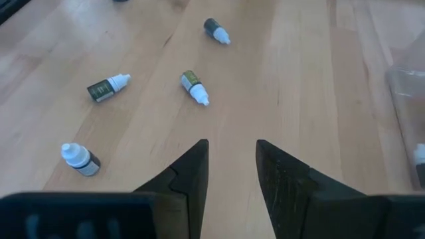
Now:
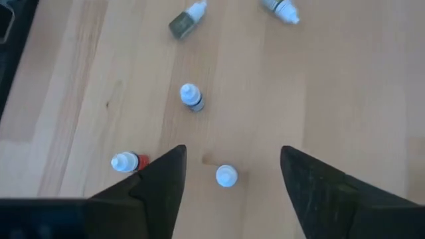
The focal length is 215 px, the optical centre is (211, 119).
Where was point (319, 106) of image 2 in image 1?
[218, 185]
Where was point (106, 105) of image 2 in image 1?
out of view
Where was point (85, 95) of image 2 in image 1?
out of view
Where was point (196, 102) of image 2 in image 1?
[82, 164]
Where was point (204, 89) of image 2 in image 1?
[105, 153]
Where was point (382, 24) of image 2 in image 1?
[282, 116]
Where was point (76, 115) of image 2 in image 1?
out of view
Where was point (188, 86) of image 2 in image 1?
[69, 145]
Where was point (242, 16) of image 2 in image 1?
[161, 92]
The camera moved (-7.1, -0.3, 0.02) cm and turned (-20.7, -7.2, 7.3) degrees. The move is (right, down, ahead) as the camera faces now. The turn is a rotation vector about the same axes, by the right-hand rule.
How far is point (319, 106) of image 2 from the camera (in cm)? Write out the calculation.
Match in image 1: (218, 185)
Lens distortion: small
With the camera's turn undone = (218, 185) rotated by (20.7, 7.2, -7.3) degrees = (248, 103)
Disparity in x = 248 − 319 = -71 px
Pixels from centre = 248 − 211 = 37 px
Depth = (focal length × move right − pixels from centre × move ahead) / disparity = (215 × (-7.1) − 37 × 0.02) / (-71) = (-1526.5 − 0.74) / (-71) = -1527.24 / (-71) = 21.5 cm
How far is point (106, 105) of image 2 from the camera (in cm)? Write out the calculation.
Match in image 1: out of view, so can't triangulate
Estimated depth ≈ 23.1 cm
